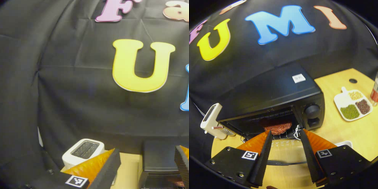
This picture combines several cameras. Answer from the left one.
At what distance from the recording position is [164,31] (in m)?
0.553

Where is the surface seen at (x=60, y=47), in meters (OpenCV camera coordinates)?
(-0.264, -0.353, 0.777)

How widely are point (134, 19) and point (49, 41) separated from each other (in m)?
0.613

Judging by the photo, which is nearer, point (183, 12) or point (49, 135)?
point (183, 12)

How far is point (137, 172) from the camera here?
0.485 meters

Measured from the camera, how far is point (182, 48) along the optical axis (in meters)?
0.521

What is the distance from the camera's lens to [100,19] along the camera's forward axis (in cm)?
70.0

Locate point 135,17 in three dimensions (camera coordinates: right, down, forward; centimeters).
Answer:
(20.1, -56.2, 61.4)

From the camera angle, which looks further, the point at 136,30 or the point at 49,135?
the point at 49,135

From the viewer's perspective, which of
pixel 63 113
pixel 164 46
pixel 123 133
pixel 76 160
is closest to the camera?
pixel 76 160

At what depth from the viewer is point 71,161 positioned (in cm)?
41.3

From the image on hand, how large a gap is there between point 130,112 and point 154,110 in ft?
0.445

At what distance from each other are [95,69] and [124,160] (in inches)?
24.58

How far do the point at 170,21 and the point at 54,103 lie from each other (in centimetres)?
96.0

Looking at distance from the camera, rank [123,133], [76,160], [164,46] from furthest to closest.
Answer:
[123,133], [164,46], [76,160]

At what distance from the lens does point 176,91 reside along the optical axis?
1.816 feet

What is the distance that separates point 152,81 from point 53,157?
105.8 cm

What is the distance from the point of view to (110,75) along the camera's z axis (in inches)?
26.63

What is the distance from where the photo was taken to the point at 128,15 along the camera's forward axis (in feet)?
2.065

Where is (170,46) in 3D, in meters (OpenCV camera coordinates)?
(0.405, -0.322, 0.545)

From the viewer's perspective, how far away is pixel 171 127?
57.4 centimetres

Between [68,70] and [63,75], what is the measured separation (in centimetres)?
4.9

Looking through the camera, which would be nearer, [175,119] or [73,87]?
[175,119]
